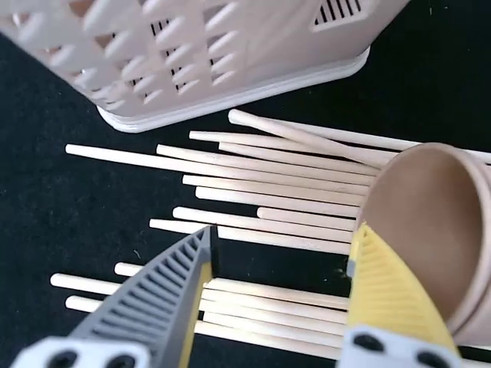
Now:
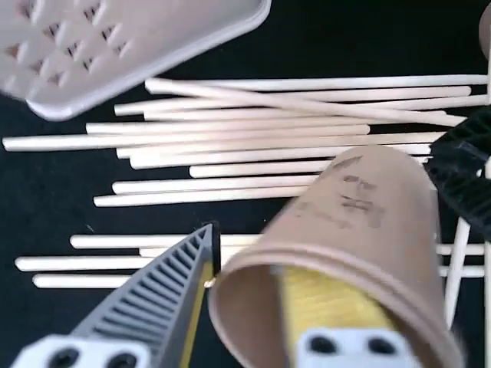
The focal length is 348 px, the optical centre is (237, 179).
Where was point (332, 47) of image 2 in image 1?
[425, 111]
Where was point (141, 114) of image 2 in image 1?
[216, 144]
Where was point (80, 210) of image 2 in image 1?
[130, 232]
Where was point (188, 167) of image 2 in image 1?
[256, 207]
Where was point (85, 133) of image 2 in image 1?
[154, 153]
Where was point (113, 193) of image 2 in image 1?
[172, 218]
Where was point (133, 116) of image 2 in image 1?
[208, 145]
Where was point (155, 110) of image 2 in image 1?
[231, 143]
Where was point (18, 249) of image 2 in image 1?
[55, 263]
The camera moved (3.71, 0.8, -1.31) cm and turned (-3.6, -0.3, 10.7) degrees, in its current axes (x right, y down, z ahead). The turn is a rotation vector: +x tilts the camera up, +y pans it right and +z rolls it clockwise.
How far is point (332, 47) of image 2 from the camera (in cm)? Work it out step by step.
In image 1: (425, 111)
Lens distortion: small
Corrected for the turn = (425, 111) rotated by (3.6, 0.3, -10.7) degrees = (412, 53)
Shift in x = 412 − 332 = 80 px
Pixels from centre = 412 − 237 = 175 px
Depth = (focal length × move right − pixels from centre × move ahead) ÷ shift = (348 × 3.71 − 175 × (-1.31)) ÷ 80 = (1291.08 − (-229.25)) ÷ 80 = 1520.33 ÷ 80 = 19.0 cm
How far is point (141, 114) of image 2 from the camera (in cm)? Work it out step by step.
In image 1: (216, 144)
Lens distortion: small
Corrected for the turn = (216, 144) rotated by (3.6, 0.3, -10.7) degrees = (209, 126)
Shift in x = 209 − 141 = 68 px
Pixels from centre = 209 − 237 = -28 px
Depth = (focal length × move right − pixels from centre × move ahead) ÷ shift = (348 × 3.71 − (-28) × (-1.31)) ÷ 68 = (1291.08 − 36.68) ÷ 68 = 1254.4 ÷ 68 = 18.4 cm
